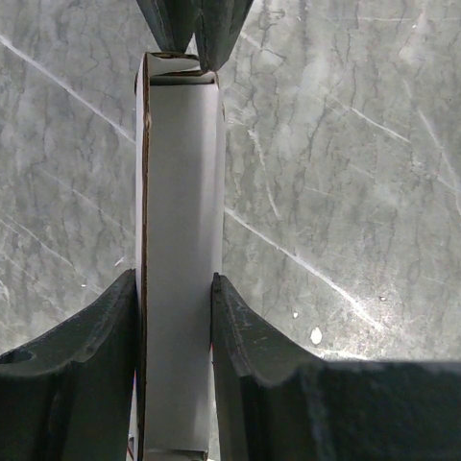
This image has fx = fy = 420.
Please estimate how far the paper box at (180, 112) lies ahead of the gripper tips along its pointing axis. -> 3 centimeters
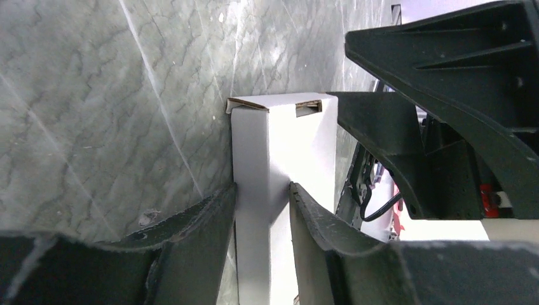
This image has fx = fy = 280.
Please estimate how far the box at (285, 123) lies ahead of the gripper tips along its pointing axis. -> 2 centimeters
